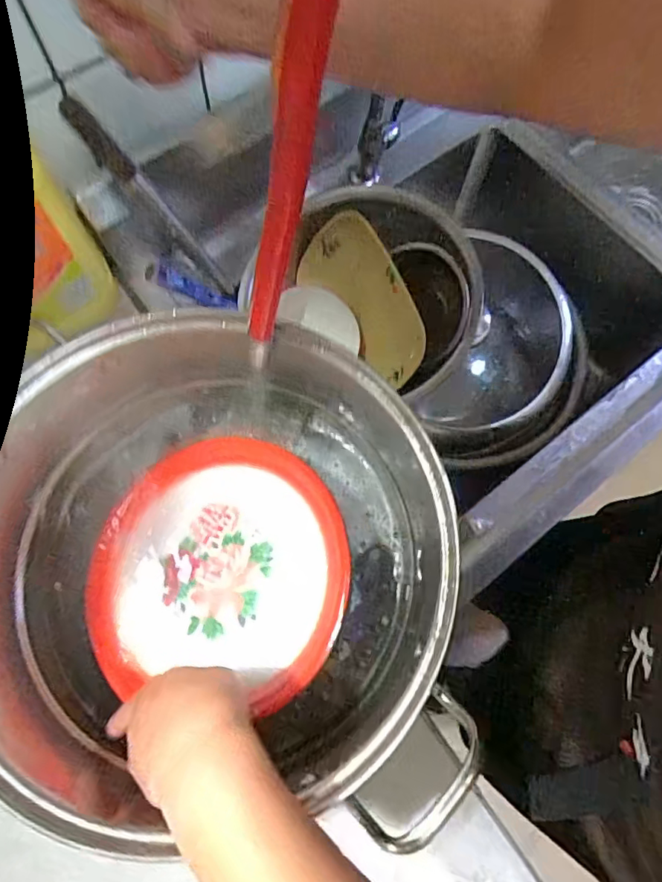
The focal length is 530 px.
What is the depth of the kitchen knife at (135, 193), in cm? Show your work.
Edges: (63, 94), (225, 295)
Real span across the line of sight ≈ 27.4 cm
Apparent span = √((225 − 63)² + (295 − 94)²) = 258 px
Depth = focal length × real span / apparent span = 530 × 27.4 / 258 = 56.3 cm
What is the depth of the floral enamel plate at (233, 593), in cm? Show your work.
Edges: (255, 438), (255, 717)
Real span across the line of sight ≈ 24.7 cm
Apparent span = 717 − 438 = 279 px
Depth = focal length × real span / apparent span = 530 × 24.7 / 279 = 46.9 cm
